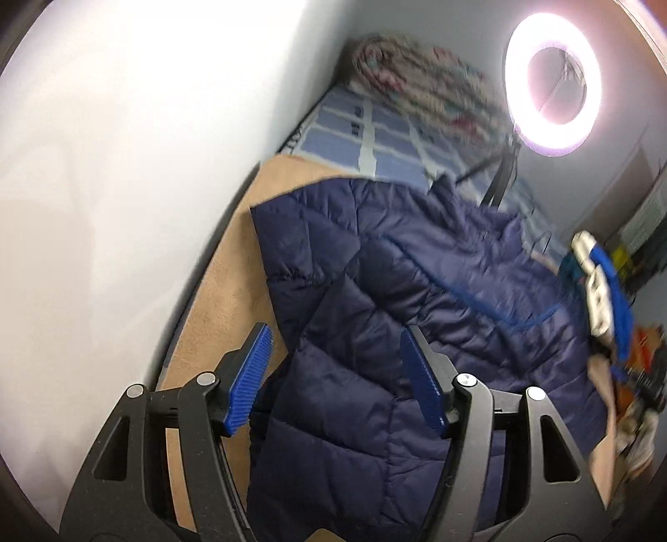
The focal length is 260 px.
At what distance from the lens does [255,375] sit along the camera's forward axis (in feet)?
0.28

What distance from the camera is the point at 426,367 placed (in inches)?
3.02

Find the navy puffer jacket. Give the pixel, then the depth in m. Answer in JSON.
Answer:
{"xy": [417, 292], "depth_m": 0.226}

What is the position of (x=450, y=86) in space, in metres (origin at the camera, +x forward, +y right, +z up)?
(0.707, 0.429, 0.643)

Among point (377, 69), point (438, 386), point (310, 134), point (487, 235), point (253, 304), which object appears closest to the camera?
point (438, 386)

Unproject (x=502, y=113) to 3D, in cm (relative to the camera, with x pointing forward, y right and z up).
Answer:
(71.6, 66.6, 58.5)

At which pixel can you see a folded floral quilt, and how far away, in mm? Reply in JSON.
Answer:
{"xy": [417, 79], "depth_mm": 708}

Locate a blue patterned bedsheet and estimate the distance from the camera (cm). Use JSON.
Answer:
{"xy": [375, 137], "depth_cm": 56.8}

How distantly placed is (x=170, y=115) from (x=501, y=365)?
37.9cm

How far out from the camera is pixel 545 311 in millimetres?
331

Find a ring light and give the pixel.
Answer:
[552,79]

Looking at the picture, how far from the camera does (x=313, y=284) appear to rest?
0.740ft

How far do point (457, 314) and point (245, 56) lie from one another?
32.9 cm

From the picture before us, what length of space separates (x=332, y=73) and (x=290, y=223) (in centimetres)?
71.8

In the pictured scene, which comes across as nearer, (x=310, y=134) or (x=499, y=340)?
(x=499, y=340)

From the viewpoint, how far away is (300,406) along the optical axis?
0.16 meters

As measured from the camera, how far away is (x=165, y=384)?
148mm

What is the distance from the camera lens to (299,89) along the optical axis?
39.1 cm

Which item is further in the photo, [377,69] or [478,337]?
[377,69]

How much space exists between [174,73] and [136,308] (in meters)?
0.15

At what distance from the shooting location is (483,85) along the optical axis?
65.9 cm
